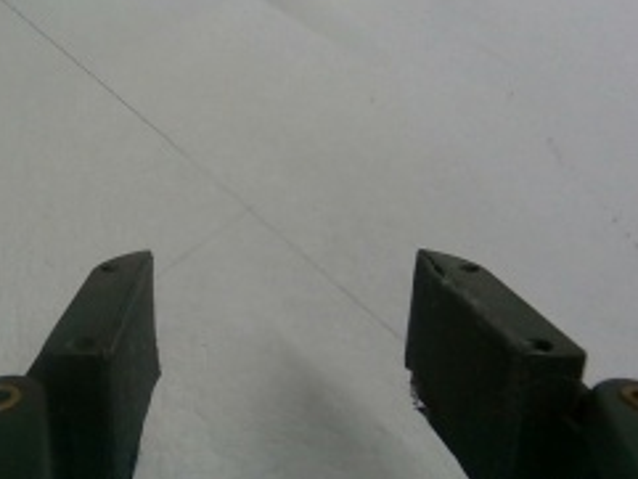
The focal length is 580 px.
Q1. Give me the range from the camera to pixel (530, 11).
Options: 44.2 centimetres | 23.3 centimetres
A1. 23.3 centimetres

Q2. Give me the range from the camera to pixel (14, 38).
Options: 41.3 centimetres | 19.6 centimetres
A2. 19.6 centimetres

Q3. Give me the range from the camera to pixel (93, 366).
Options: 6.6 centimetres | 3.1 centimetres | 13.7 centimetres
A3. 6.6 centimetres

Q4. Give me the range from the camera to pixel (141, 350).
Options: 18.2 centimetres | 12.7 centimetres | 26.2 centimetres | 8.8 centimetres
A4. 8.8 centimetres

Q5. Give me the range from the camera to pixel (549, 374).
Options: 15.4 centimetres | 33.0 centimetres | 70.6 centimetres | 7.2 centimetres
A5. 7.2 centimetres

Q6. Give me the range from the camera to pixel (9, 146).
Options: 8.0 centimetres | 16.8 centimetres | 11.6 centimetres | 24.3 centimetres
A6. 16.8 centimetres

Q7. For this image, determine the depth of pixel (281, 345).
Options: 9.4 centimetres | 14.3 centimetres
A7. 14.3 centimetres

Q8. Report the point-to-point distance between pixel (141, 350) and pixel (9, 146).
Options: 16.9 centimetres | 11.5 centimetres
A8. 11.5 centimetres

